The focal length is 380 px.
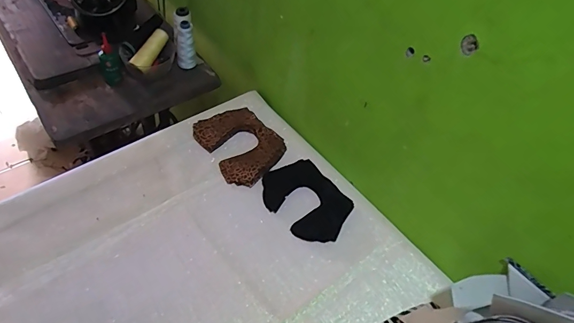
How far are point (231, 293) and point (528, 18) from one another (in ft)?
1.651

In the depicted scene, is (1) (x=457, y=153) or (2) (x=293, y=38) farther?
(2) (x=293, y=38)

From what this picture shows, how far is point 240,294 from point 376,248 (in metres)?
0.238

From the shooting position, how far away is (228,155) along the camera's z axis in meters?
0.720

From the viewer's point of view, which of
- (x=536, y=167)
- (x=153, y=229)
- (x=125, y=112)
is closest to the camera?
(x=536, y=167)

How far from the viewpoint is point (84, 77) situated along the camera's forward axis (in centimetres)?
79.9

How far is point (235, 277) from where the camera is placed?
0.591 metres

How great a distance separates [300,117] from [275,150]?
0.291 feet

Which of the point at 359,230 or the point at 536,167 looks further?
the point at 359,230

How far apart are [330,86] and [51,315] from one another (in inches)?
21.87

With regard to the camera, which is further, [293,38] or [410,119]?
[293,38]

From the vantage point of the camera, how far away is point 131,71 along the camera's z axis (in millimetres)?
804

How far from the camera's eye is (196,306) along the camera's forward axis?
55.4cm

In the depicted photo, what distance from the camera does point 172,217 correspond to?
632 millimetres

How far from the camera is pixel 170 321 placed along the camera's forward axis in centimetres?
53.4

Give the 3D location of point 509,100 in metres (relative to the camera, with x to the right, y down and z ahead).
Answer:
(0.253, -0.071, 0.469)

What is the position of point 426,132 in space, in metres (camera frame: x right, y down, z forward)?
(0.198, -0.042, 0.574)

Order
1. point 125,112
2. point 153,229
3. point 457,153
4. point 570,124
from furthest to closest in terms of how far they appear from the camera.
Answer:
point 125,112 → point 153,229 → point 457,153 → point 570,124

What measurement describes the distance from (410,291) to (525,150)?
268 mm

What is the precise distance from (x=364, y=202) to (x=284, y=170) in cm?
15.4

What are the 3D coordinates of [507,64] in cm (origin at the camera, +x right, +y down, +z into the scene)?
(24.2, -10.9, 44.8)

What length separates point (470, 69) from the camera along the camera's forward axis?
0.479m

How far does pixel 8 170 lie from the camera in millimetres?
1387
